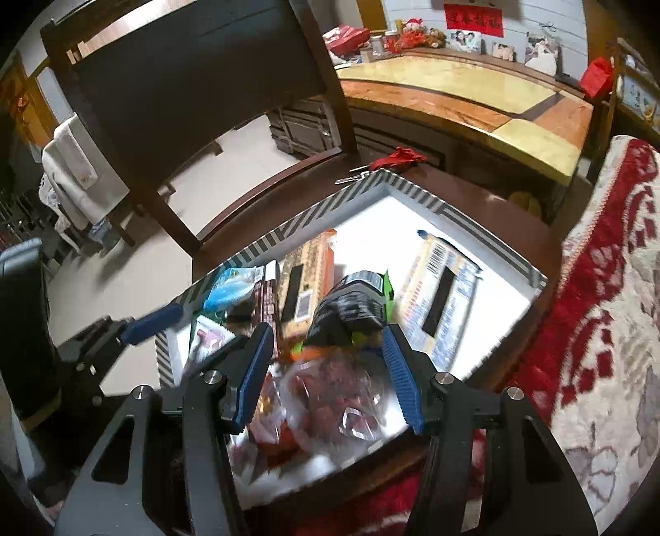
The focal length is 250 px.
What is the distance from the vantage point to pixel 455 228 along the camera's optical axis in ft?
0.75

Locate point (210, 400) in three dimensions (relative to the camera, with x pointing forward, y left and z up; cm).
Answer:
(6.5, 3.6, -4.0)

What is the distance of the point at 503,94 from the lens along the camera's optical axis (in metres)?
0.44

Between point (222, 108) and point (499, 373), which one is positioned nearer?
point (499, 373)

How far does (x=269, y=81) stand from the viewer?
28.2 centimetres

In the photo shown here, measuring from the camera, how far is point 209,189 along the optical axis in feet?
4.60

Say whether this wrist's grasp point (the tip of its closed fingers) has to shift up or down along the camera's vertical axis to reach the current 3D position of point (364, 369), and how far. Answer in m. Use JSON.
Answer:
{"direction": "down", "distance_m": 0.030}

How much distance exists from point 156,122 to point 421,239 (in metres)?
0.35

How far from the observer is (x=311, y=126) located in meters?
0.93

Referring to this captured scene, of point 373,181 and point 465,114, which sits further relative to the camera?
point 465,114

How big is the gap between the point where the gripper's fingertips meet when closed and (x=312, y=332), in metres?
0.02

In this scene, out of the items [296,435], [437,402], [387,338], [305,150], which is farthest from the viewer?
[305,150]

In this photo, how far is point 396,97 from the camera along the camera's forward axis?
1.628 feet

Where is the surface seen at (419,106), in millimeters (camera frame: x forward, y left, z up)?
(435, -197, 347)

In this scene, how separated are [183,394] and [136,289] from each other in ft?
4.28

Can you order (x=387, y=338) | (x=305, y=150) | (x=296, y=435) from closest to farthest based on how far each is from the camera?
(x=387, y=338) < (x=296, y=435) < (x=305, y=150)

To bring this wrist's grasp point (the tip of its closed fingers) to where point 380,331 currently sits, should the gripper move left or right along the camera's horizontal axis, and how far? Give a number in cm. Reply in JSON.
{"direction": "right", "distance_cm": 3.1}

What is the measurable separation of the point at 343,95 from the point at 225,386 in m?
0.41

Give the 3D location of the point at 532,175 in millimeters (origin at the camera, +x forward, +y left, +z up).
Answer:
(305, -351, 161)

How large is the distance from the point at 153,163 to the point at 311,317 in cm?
29.0

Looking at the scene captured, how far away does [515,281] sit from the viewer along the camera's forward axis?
0.18 metres

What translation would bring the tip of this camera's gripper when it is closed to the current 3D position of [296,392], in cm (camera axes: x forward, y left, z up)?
(1.5, 2.0, -4.0)

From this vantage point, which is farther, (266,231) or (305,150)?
(305,150)

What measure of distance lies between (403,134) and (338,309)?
55.9 centimetres

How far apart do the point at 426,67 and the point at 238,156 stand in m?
1.33

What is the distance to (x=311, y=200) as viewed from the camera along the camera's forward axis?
1.141ft

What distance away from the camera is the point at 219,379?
0.243 feet
